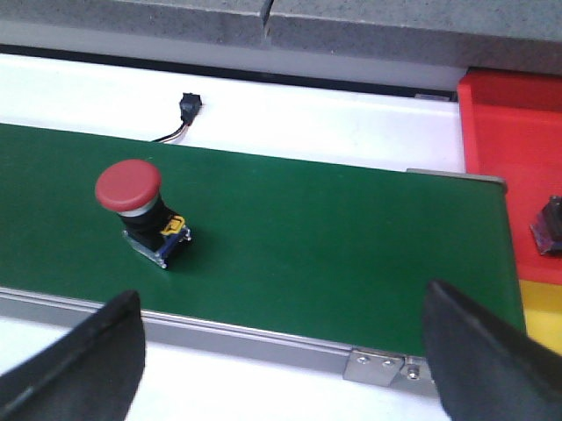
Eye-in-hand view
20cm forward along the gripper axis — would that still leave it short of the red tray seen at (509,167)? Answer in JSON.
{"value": true}

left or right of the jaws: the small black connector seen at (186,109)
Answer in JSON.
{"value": "left"}

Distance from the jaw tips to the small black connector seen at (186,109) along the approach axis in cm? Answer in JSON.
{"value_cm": 39.4}

